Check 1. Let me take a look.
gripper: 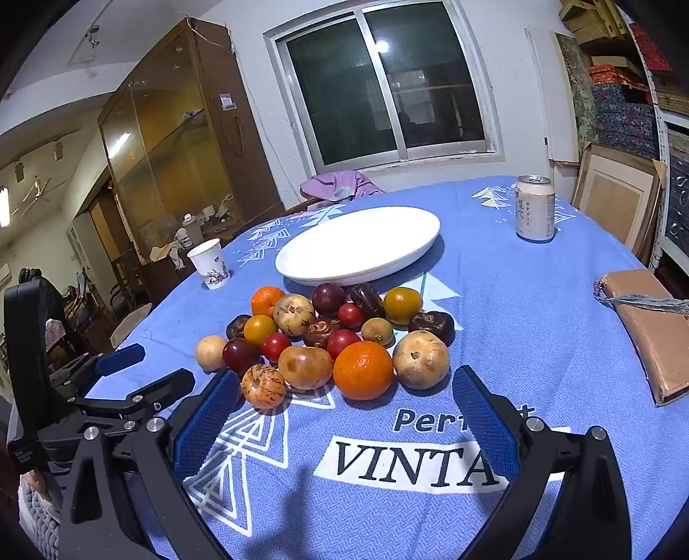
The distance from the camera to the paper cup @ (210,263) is 452mm.
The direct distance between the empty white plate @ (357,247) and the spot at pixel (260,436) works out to 322mm.
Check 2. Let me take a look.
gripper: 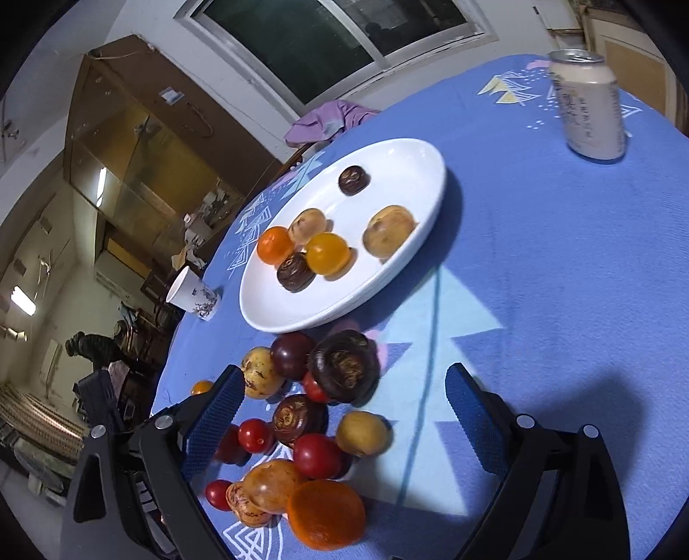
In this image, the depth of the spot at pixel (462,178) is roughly 216mm.
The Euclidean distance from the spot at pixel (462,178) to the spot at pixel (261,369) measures 243mm.
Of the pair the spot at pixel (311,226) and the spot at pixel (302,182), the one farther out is the spot at pixel (302,182).
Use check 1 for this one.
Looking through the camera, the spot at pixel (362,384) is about 174mm away.
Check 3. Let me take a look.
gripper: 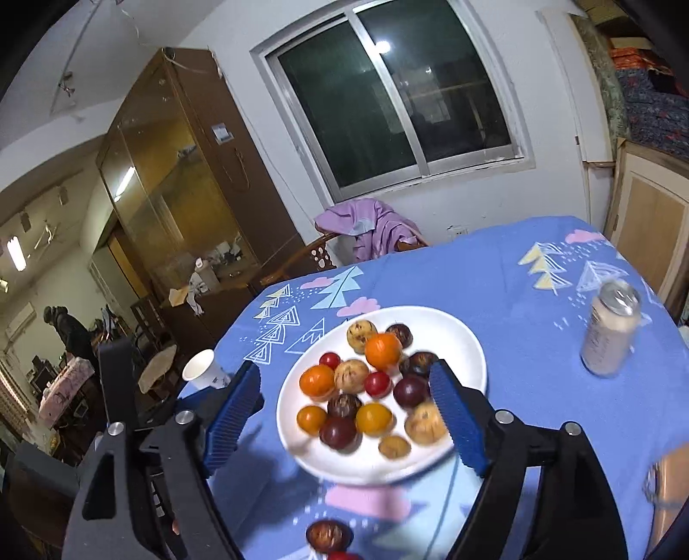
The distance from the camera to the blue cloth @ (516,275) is 369mm.
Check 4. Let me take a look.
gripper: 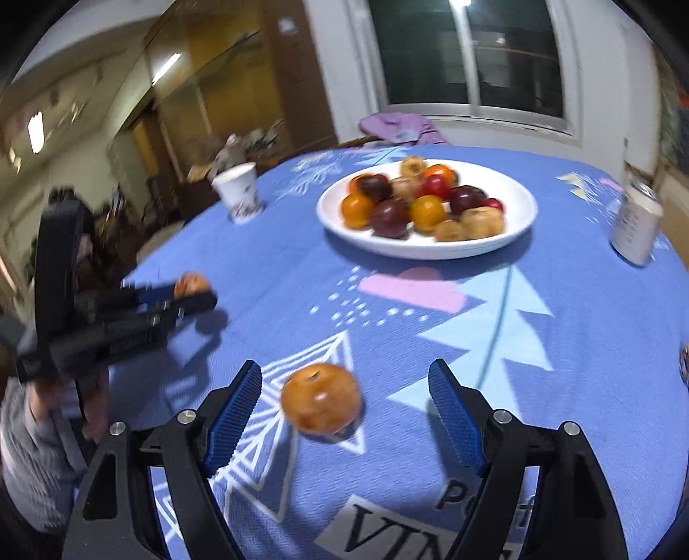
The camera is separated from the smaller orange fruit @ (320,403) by 123mm.
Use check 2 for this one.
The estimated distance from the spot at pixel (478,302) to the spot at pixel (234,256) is 494mm.
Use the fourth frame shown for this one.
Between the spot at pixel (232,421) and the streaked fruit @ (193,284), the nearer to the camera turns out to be the spot at pixel (232,421).
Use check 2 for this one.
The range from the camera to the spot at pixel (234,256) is 519mm.
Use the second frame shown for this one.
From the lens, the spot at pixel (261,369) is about 193mm away.
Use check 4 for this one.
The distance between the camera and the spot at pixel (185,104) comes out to 1169mm.
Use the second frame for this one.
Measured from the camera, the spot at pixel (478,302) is 149mm away.
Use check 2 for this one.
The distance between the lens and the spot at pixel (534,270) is 132mm.
